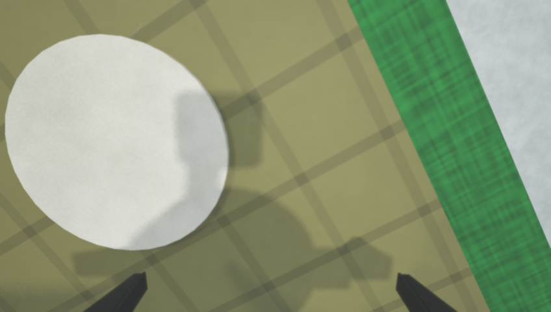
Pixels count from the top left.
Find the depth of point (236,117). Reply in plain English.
Looking through the camera, point (236,117) is about 0.110 m away.
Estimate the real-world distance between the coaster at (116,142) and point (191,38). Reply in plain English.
A string stretched from the coaster at (116,142) to point (191,38) would measure 0.053 m.
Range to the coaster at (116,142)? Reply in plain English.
Looking through the camera, the coaster at (116,142) is about 0.108 m away.
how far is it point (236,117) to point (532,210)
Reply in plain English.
Point (236,117) and point (532,210) are 0.142 m apart.
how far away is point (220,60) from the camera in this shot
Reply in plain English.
Measured from the camera, point (220,60) is 0.104 m away.
